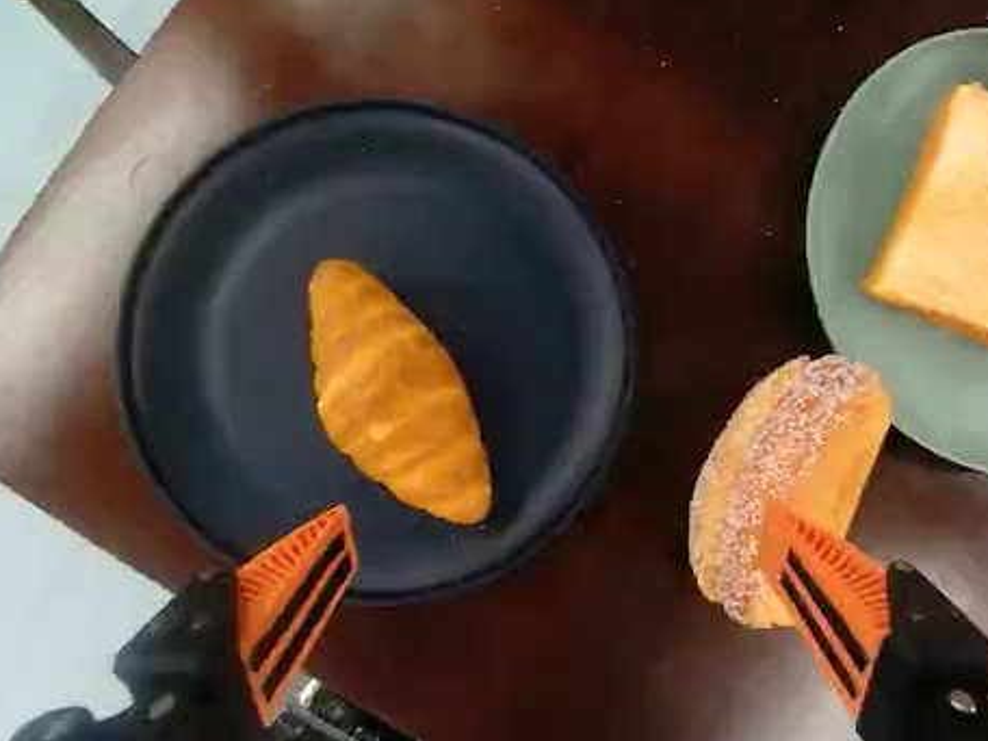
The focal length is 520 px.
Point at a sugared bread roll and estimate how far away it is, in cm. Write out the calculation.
Pixel: (802, 438)
Endpoints: (719, 602), (849, 360)
Size in pixels = √((849 - 719)² + (602 - 360)²) = 275 px
Real size ≈ 13.0 cm
Depth = focal length · real size / size in pixels = 520 · 13.0 / 275 = 24.6 cm
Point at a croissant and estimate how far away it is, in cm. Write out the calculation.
Pixel: (388, 384)
Endpoints: (312, 318), (490, 495)
Size in pixels = √((490 - 312)² + (495 - 318)²) = 251 px
Real size ≈ 12.0 cm
Depth = focal length · real size / size in pixels = 520 · 12.0 / 251 = 24.9 cm
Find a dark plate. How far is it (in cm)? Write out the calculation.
Pixel: (417, 191)
Endpoints: (132, 268), (620, 428)
Size in pixels = √((620 - 132)² + (428 - 268)²) = 514 px
Real size ≈ 25.9 cm
Depth = focal length · real size / size in pixels = 520 · 25.9 / 514 = 26.2 cm
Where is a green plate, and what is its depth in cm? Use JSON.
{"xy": [971, 401], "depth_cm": 29.4}
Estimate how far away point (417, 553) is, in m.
0.268
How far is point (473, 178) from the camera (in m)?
0.277
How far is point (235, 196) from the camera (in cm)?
26.6
